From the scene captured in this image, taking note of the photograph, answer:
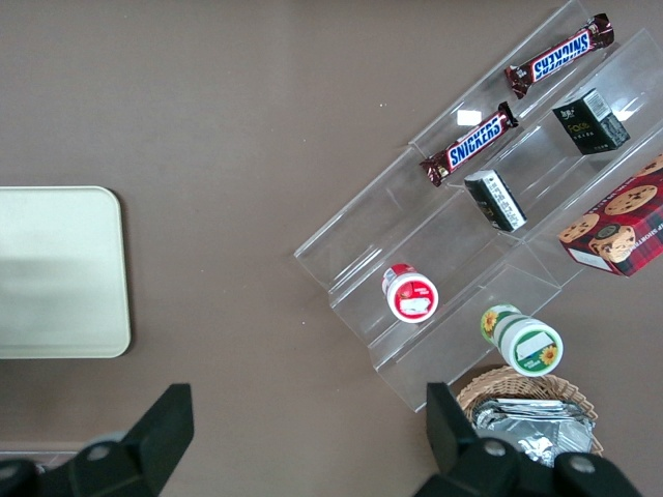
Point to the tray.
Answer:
(57,270)

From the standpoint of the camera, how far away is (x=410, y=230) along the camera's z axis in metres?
0.60

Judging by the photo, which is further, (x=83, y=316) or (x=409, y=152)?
(x=83, y=316)

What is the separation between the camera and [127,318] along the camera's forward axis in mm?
633

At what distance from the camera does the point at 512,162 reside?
23.13 inches

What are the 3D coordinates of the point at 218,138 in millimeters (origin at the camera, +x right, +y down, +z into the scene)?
(-173, -155, 594)

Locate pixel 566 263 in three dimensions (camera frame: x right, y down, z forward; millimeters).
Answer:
(290, 23, 525)

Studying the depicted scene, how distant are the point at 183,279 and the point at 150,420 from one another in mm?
541

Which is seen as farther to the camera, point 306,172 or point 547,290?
point 306,172

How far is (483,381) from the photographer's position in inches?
24.26

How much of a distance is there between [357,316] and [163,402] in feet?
1.63

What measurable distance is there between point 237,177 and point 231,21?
21.3 cm

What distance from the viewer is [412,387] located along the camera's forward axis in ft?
1.81

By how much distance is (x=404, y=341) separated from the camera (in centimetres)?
54.4

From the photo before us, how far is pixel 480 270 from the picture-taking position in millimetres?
611

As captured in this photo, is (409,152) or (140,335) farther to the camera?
(140,335)

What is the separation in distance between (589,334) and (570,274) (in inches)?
6.75

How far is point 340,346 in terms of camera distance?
63.7 cm
